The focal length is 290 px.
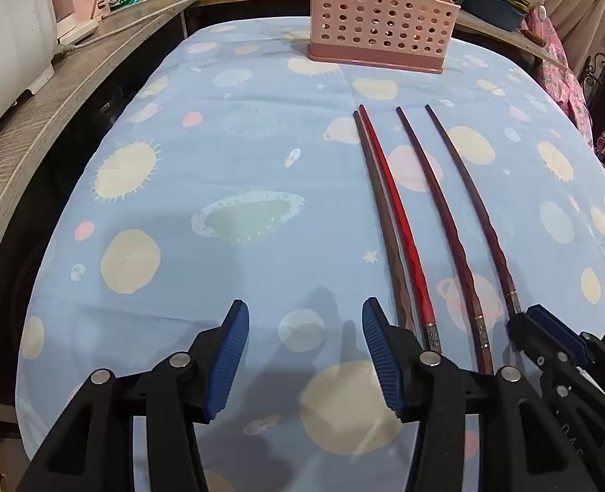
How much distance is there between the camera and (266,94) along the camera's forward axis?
250mm

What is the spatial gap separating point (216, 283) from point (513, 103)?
1.393 feet

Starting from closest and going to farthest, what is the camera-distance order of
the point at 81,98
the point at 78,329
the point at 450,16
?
the point at 78,329
the point at 81,98
the point at 450,16

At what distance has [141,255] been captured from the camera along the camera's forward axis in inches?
6.50

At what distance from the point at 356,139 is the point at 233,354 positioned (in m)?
0.190

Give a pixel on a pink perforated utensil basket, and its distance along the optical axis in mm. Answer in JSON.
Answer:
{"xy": [377, 15], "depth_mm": 236}

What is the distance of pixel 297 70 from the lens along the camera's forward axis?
27.8 centimetres

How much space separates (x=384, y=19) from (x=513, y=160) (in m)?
0.212

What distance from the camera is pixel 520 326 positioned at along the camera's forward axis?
131 millimetres

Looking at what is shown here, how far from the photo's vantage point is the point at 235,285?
0.158m

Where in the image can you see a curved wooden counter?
(26, 129)

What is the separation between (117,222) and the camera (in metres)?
0.177

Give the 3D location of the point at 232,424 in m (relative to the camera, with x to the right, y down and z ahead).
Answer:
(-0.035, 0.091, 0.121)

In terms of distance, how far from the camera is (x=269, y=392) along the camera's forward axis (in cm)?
13.0

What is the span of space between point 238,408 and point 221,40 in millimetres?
456

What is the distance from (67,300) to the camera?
146 mm

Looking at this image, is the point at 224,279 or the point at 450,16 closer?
the point at 224,279

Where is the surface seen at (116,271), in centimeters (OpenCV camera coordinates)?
(-12.3, 1.9, 15.9)

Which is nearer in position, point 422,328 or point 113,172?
point 422,328
